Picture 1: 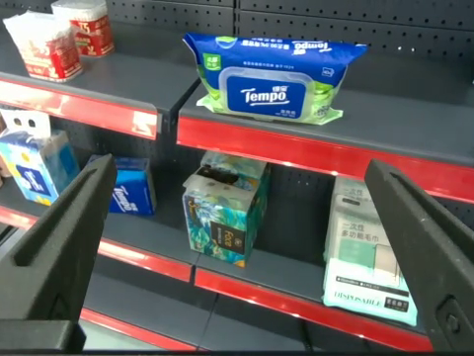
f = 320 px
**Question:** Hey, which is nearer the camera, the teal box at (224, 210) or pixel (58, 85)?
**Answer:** That's pixel (58, 85).

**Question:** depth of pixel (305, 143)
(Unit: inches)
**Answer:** Roughly 15.8 inches from the viewpoint.

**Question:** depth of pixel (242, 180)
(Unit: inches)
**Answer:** It's roughly 24.3 inches from the lens.

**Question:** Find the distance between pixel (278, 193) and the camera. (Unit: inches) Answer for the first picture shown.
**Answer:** Estimated at 33.3 inches.

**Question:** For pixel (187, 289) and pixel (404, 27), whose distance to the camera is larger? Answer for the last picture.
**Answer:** Probably pixel (187, 289).

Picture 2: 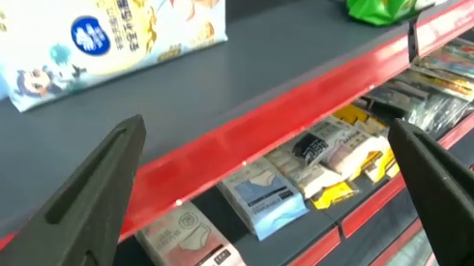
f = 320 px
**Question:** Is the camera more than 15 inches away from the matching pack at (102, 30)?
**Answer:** Nope.

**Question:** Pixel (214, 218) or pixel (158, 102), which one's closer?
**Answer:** Pixel (158, 102) is the nearer one.

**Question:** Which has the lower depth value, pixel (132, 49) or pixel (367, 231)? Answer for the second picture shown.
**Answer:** Pixel (132, 49).

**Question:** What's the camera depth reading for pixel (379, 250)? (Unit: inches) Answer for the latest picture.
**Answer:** Its depth is about 35.3 inches.

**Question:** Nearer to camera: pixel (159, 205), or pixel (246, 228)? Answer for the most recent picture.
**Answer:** Pixel (159, 205), I think.

